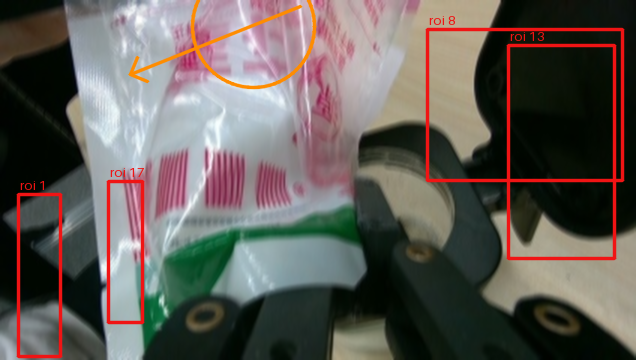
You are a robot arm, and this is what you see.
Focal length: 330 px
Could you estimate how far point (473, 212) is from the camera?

11.0 centimetres

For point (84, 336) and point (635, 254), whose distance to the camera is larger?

Point (84, 336)

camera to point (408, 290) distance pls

6.2 centimetres

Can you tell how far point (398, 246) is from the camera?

7.3 centimetres

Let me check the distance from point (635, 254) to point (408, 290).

17.2 centimetres

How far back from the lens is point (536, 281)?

16.5 centimetres

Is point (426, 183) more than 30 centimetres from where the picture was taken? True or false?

False

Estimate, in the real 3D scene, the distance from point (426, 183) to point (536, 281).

9.0 centimetres

